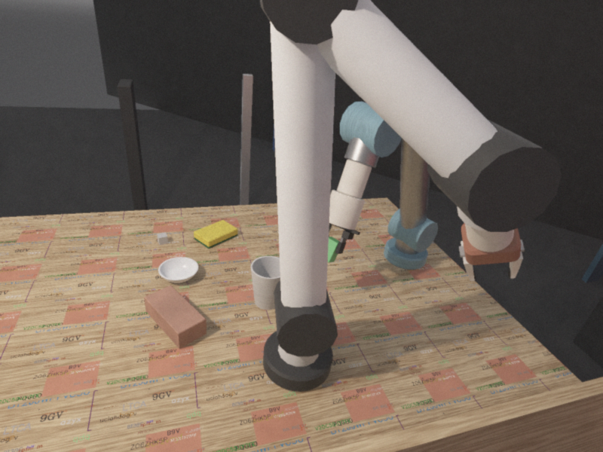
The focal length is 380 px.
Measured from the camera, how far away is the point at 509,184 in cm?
38.1

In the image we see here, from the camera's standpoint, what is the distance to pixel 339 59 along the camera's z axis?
0.396 metres

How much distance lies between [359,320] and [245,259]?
1.082ft

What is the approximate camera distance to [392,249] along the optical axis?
3.336 ft

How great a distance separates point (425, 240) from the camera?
0.976m

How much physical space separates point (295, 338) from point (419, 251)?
50.8 cm

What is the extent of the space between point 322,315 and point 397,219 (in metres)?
0.486

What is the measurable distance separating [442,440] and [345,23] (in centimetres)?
47.2

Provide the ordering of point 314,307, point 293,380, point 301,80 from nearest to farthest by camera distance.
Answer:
1. point 301,80
2. point 314,307
3. point 293,380

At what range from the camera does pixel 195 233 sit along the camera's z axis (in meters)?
1.011

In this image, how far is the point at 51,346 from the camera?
2.253 ft

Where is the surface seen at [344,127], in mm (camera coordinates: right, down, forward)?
(86, -198, 766)

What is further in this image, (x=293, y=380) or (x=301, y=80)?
(x=293, y=380)

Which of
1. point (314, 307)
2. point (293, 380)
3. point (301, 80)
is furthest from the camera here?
point (293, 380)

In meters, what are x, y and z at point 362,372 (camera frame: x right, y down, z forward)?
(0.112, 0.272, 0.706)

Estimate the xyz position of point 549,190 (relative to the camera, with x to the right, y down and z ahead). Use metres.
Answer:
(0.255, -0.036, 0.391)

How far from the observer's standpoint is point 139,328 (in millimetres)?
743

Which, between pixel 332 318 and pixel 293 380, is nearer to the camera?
pixel 332 318

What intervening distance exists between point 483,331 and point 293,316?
0.492 m

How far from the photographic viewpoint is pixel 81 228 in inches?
39.99

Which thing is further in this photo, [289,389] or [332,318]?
[289,389]

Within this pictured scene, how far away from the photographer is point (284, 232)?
535 mm

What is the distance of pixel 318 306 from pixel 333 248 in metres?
0.214
